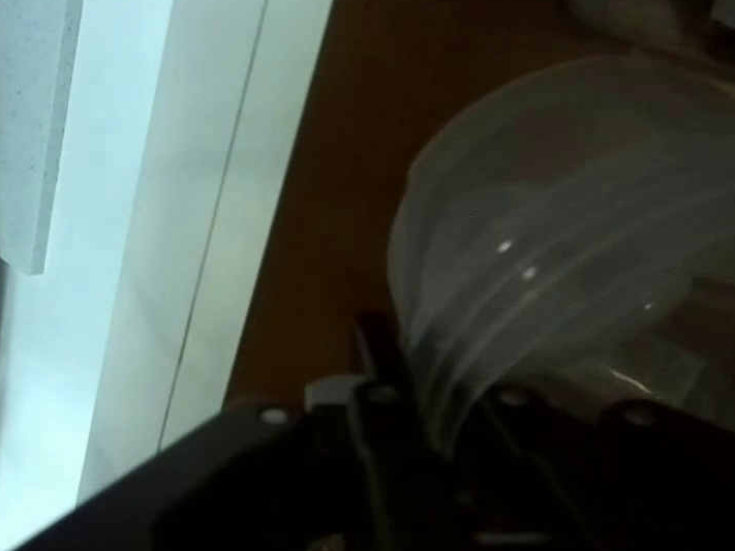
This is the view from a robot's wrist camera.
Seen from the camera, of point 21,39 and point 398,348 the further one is point 21,39.
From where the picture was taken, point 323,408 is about 13.1 centimetres away.
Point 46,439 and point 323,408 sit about 77.5 centimetres from each other.
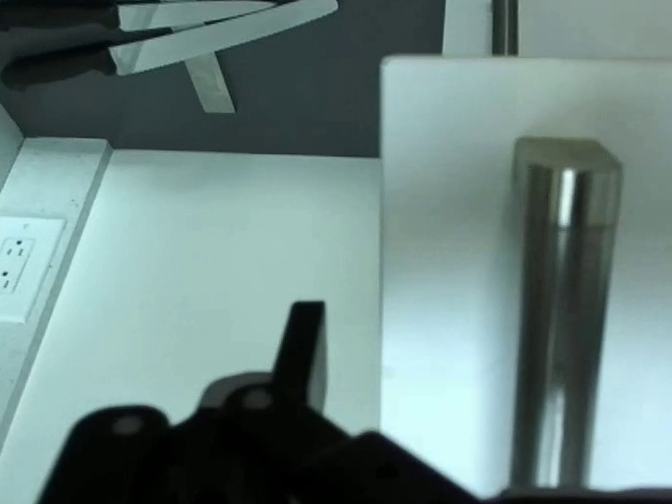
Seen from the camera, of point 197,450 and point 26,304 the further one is point 26,304.
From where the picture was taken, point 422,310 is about 16.2 centimetres away.
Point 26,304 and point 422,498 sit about 74.5 centimetres from each other.
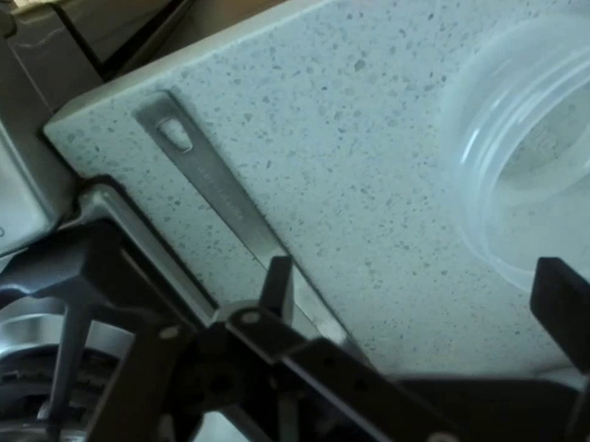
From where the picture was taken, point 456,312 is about 30.2 centimetres away.
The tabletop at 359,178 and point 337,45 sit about 6.9 centimetres from each other.
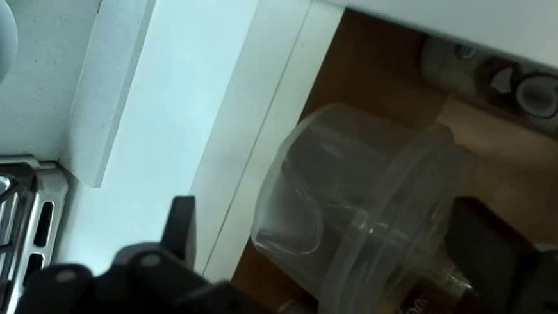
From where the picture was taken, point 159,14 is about 70.1 centimetres away.
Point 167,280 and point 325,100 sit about 18.5 centimetres from each other.
